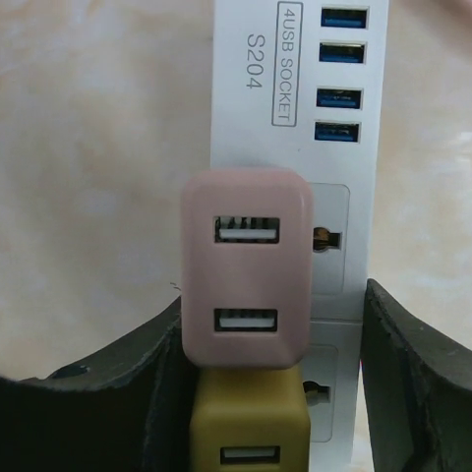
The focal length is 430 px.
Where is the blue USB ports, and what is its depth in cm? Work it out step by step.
Pixel: (343, 53)
Edges: (320, 52), (364, 54)
Apparent size = √((364 − 320)² + (54 − 52)²) = 44 px
True size ≈ 1.3 cm
Depth = focal length × true size ÷ apparent size = 430 × 1.3 ÷ 44 = 12.7 cm
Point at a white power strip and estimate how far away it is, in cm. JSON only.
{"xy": [243, 147], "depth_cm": 12.3}
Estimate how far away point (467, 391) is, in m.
0.061
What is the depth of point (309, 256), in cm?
9.1
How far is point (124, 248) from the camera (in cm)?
18.2
